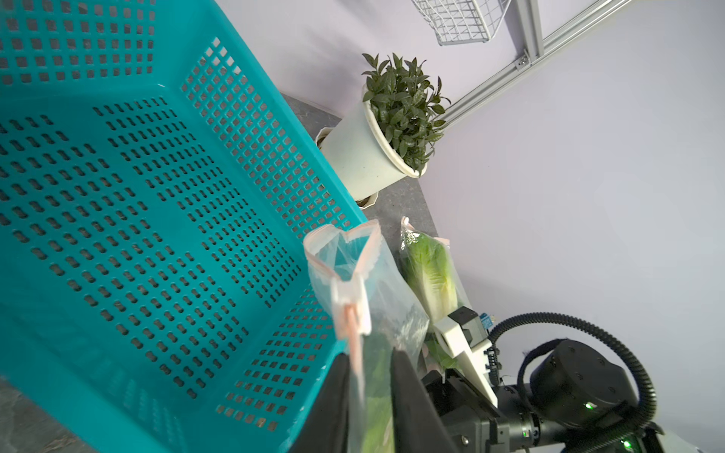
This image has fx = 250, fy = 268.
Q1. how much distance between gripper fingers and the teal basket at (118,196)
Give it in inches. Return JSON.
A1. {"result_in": 10.8}

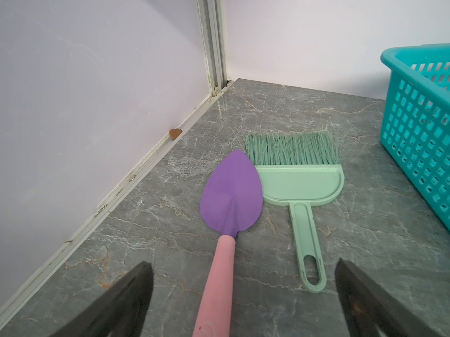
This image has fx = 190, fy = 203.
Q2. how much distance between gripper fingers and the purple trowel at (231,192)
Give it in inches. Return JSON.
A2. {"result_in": 5.2}

